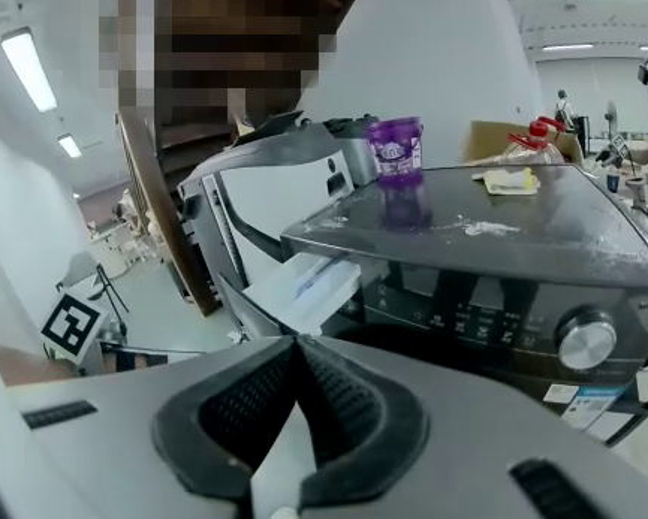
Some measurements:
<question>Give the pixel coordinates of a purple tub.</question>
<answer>(395, 150)</answer>
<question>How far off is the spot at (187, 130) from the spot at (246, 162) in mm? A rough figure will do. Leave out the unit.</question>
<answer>1143</answer>
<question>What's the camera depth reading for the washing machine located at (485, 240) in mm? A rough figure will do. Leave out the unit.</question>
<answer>256</answer>
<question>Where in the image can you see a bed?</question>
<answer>Not visible</answer>
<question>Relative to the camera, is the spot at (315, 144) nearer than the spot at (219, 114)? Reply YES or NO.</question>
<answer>YES</answer>
